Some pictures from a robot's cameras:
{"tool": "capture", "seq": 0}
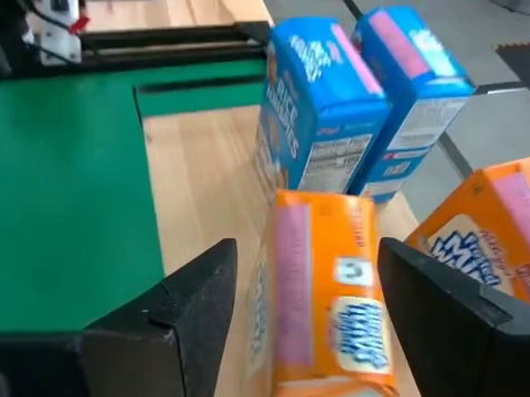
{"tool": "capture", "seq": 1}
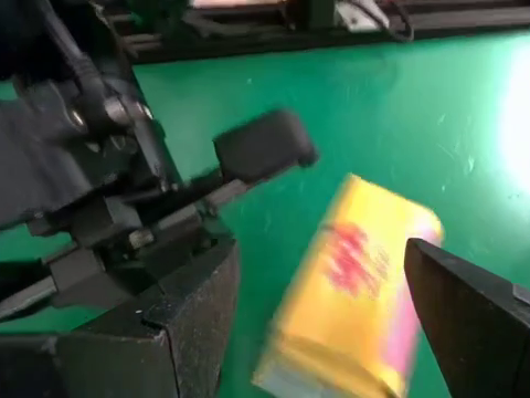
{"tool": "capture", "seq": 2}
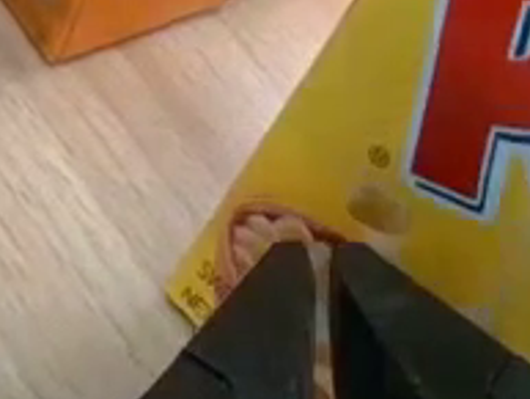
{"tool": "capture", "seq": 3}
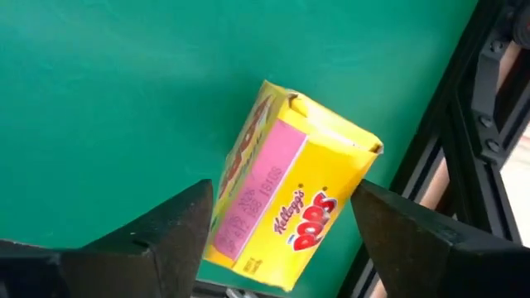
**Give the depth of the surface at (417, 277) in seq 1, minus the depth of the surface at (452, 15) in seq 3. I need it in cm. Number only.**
-10.7

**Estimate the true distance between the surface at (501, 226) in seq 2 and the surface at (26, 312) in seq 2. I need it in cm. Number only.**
7.2

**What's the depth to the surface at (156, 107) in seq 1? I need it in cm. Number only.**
33.3

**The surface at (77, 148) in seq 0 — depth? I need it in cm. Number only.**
46.0

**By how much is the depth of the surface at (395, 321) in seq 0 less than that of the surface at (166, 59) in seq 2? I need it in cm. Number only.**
8.2

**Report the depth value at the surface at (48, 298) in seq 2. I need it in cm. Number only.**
13.6

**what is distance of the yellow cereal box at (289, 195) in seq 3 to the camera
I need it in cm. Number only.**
10.3

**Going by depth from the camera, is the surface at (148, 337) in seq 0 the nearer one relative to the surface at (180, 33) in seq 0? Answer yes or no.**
yes

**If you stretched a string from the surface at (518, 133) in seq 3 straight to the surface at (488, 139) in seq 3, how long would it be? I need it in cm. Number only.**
6.7

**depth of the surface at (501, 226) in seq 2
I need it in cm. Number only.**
9.7

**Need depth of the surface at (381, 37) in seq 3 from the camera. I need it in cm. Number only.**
20.5

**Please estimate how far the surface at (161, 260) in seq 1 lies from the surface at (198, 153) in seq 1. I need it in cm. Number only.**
16.3

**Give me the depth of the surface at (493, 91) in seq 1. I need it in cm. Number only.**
36.1

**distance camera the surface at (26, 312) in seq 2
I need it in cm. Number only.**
13.3

